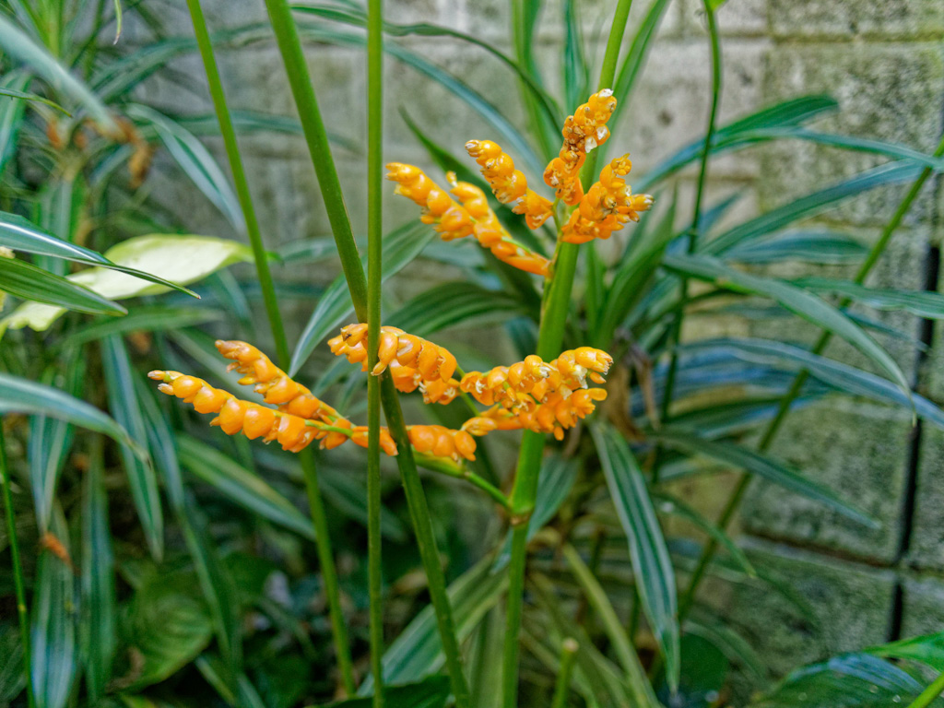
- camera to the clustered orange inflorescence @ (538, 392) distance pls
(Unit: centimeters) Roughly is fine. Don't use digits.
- Thirty-nine centimetres.
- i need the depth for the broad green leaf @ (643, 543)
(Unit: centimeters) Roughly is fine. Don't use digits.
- Sixty-three centimetres.
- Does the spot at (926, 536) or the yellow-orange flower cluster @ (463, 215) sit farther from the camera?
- The spot at (926, 536).
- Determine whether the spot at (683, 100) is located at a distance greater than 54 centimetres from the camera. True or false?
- True.
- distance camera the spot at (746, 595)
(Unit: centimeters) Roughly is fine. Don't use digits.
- Ninety-three centimetres.
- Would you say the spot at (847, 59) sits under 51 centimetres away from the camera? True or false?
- False.
